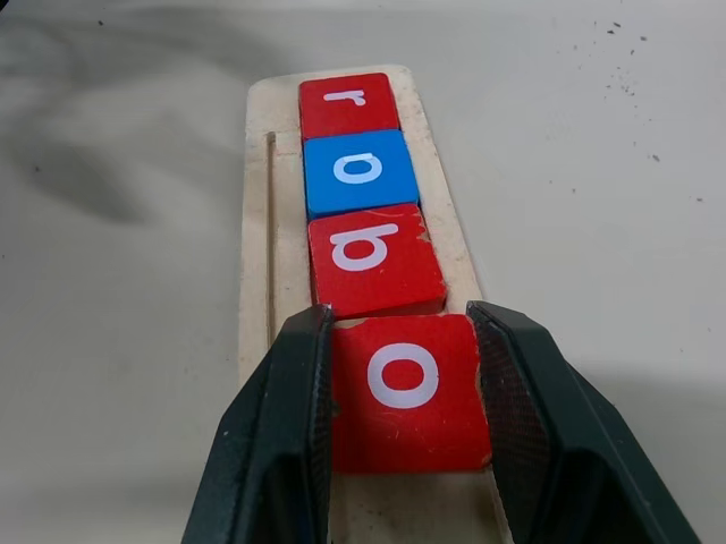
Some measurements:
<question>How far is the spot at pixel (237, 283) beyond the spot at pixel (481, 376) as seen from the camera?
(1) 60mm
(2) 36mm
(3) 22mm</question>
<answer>2</answer>
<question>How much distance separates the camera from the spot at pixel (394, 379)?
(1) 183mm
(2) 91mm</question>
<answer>2</answer>
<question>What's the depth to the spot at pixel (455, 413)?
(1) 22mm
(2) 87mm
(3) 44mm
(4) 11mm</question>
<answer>2</answer>
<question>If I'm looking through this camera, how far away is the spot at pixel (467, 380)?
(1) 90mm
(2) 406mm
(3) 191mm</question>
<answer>1</answer>
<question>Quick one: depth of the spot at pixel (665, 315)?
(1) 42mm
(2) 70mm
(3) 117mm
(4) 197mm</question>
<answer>3</answer>
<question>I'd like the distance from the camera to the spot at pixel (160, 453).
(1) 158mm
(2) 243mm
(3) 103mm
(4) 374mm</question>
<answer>3</answer>
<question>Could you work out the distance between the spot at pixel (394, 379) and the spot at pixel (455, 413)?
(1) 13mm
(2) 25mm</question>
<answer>1</answer>
